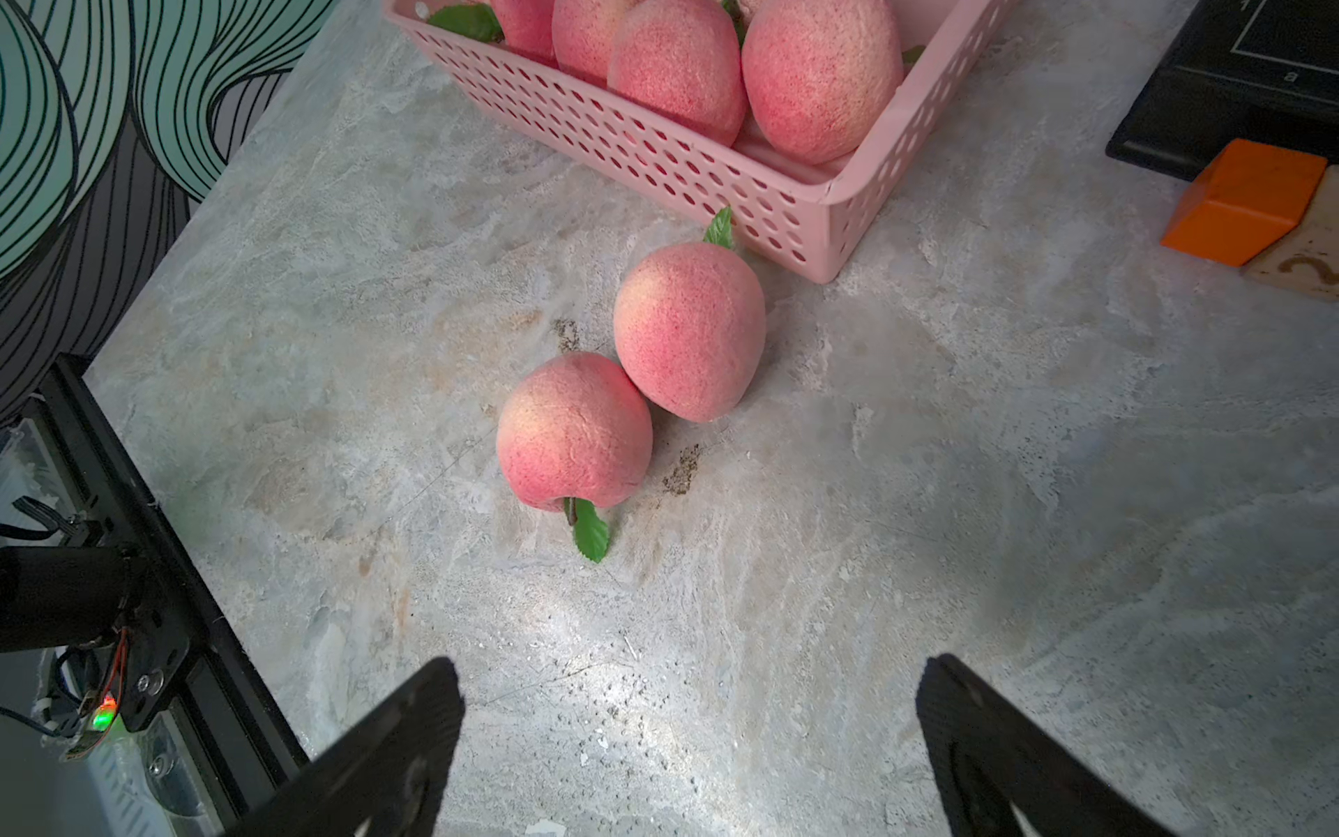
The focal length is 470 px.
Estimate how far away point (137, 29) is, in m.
0.439
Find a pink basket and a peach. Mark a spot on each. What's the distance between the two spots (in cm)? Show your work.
Pink basket: pixel (806, 210), depth ≈ 19.2 cm
Peach: pixel (690, 309), depth ≈ 19.9 cm
Offset across the image ≈ 5.9 cm
Depth offset = 19.9 - 19.2 = 0.7 cm
Total distance = √(offset across the image² + depth offset²) = √(5.9² + 0.7²) = 5.9 cm
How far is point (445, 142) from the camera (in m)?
0.385
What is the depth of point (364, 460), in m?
0.326
